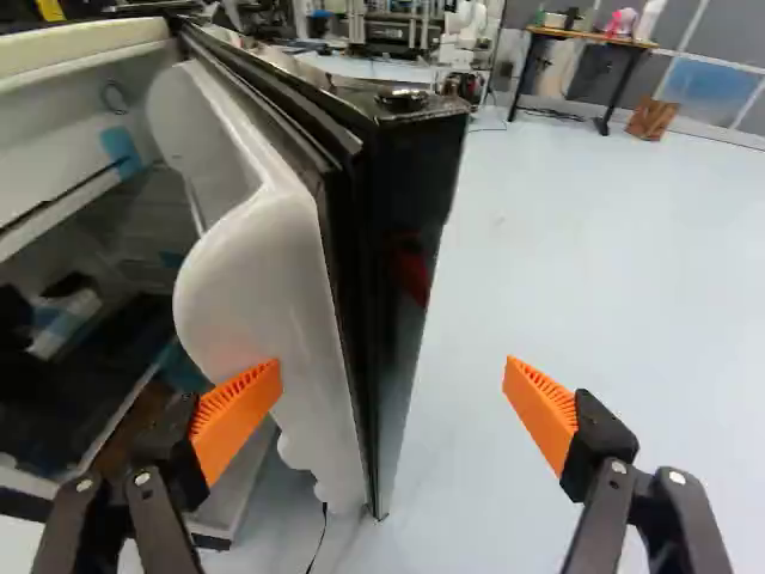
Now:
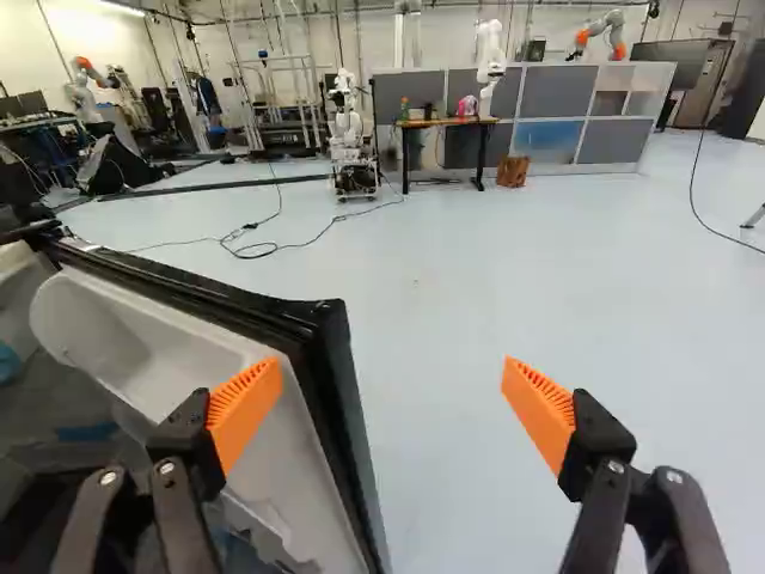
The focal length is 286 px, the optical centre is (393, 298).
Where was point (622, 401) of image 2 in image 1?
[705, 402]
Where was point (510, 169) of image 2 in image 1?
[650, 115]
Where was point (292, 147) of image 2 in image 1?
[394, 45]
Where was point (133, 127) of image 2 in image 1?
[239, 1]
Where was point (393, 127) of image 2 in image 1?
[521, 33]
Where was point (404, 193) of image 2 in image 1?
[509, 120]
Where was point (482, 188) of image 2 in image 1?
[606, 132]
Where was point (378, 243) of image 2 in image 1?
[468, 169]
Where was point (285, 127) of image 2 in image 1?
[391, 18]
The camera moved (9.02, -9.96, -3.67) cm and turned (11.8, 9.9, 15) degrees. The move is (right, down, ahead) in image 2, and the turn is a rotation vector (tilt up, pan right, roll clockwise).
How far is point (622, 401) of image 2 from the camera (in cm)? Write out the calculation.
In image 1: (705, 402)
Lens distortion: too large to triangulate
Depth ≈ 104.1 cm
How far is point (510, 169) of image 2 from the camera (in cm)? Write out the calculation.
In image 1: (650, 115)
Lens distortion: small
With the camera's turn undone = (650, 115) rotated by (-11.8, -9.9, -15) degrees = (516, 162)
Shift in y = 162 − 169 = -7 px, too small to triangulate
Depth ≈ 325.2 cm
